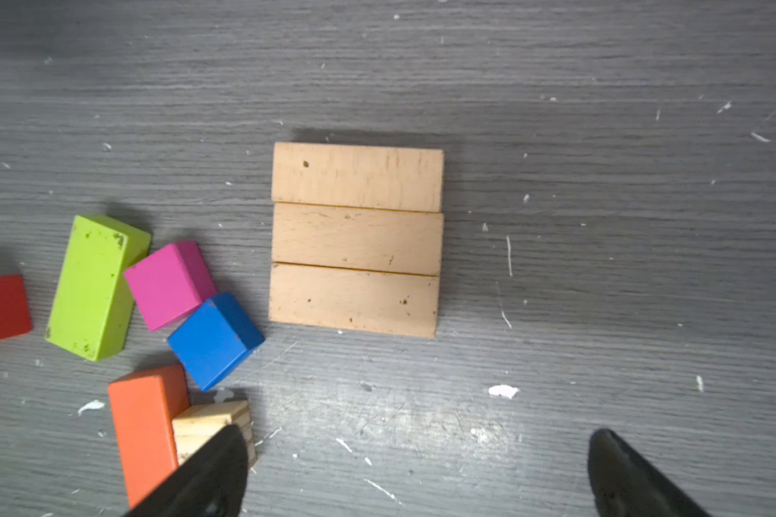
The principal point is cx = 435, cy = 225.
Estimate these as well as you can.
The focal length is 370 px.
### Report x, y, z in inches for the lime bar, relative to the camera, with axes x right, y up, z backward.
[-6.3, -1.6, -7.1]

